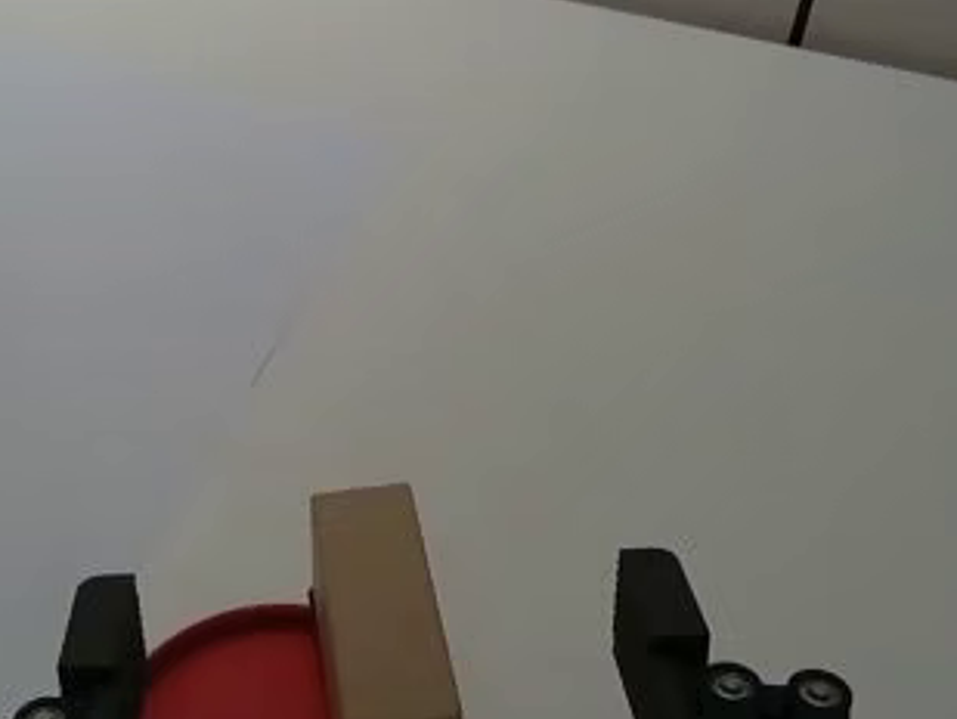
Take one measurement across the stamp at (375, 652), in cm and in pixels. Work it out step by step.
Actual size: about 2.0 cm
Endpoints: (323, 661), (446, 642)
Size in pixels = sqrt((446 - 323)^2 + (661 - 642)^2) = 124 px
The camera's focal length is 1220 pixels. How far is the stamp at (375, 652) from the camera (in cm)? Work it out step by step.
Depth = focal length * actual size / size in pixels = 1220 * 2.0 / 124 = 19.7 cm
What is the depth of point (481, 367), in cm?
31.1
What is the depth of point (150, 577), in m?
0.253
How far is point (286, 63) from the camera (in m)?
0.422
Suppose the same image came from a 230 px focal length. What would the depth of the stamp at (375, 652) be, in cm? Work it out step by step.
Depth = focal length * actual size / size in pixels = 230 * 2.0 / 124 = 3.7 cm
